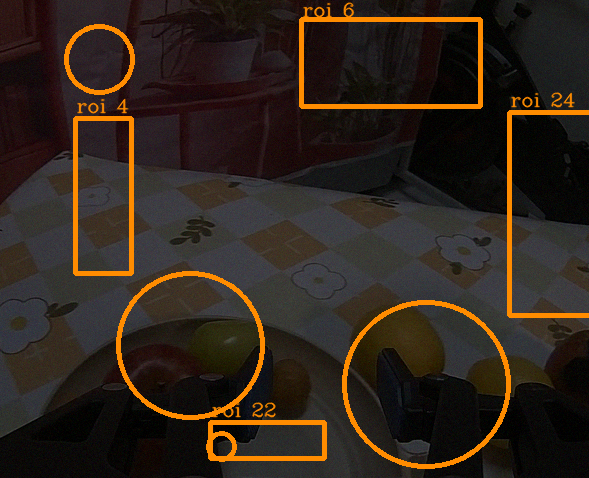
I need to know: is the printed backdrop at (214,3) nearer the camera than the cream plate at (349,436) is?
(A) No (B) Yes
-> A
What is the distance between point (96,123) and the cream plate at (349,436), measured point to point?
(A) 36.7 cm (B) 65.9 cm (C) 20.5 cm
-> B
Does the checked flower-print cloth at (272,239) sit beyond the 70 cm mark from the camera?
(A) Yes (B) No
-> B
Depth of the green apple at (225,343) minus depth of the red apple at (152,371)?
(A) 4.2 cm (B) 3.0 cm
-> A
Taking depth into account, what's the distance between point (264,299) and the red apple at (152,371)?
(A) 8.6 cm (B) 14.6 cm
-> B
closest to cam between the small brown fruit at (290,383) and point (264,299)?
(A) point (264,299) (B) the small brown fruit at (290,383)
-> B
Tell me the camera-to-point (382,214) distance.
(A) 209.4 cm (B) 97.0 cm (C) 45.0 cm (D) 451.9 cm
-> C
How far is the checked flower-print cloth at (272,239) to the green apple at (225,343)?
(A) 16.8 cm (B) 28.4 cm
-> A
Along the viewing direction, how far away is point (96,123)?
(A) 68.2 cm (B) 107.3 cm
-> A
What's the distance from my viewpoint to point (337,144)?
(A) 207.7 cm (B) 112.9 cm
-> B
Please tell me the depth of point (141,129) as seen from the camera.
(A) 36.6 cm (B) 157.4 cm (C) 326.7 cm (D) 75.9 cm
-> D
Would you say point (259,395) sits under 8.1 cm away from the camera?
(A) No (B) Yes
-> A
